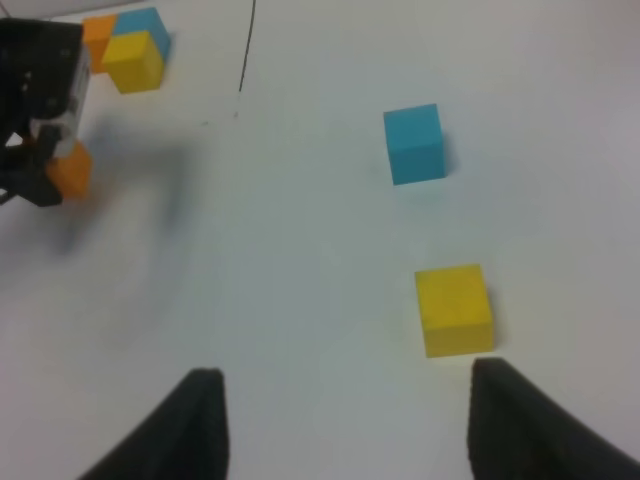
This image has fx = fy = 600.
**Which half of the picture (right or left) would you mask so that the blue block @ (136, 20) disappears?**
Left

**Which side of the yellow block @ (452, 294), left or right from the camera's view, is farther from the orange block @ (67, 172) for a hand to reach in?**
Right

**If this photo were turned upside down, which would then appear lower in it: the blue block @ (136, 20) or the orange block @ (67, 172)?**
The blue block

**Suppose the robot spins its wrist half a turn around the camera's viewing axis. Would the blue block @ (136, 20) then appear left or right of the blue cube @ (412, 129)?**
Right

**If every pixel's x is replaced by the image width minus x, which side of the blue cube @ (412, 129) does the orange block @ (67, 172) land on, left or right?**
Right

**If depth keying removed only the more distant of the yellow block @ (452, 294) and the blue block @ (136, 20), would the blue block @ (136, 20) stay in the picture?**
No

